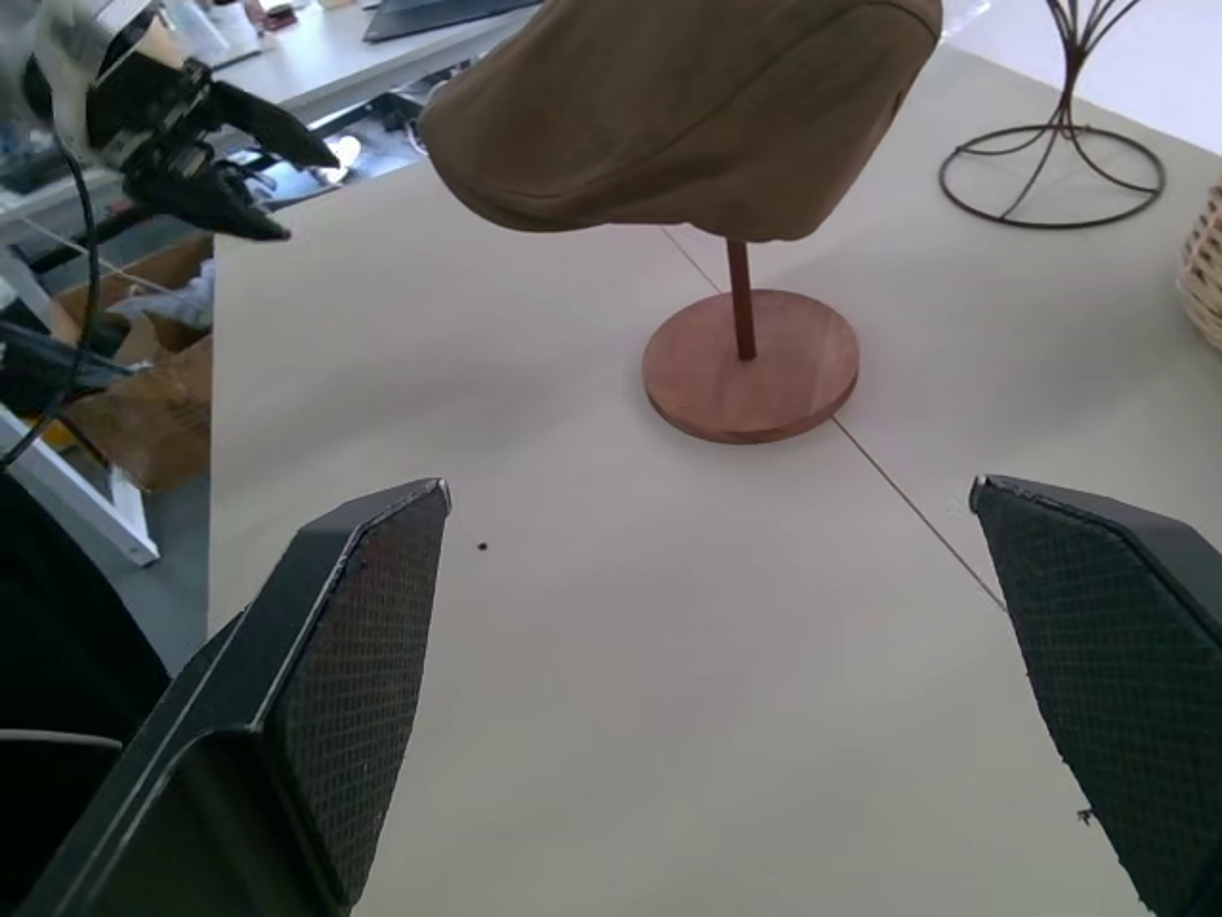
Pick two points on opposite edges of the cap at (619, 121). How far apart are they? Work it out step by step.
Physical size ~ 21.3 cm
Endpoints: (421, 121), (890, 121)
Apparent size = 890 - 421 = 469 px
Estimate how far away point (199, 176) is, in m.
0.41
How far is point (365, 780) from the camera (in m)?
0.07
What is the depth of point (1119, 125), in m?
0.63
